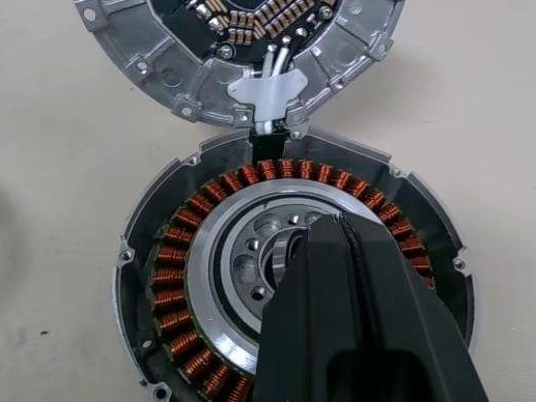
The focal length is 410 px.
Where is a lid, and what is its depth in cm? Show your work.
Position in the image: (241, 28)
Opposite edges: (92, 33), (392, 33)
Span in pixels = 392 − 92 = 300 px
True span ≈ 8.5 cm
Distance from the camera = focal length × true span ÷ span in pixels = 410 × 8.5 ÷ 300 = 11.6 cm
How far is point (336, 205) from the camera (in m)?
0.122
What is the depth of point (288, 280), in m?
0.074
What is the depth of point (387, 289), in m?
0.064
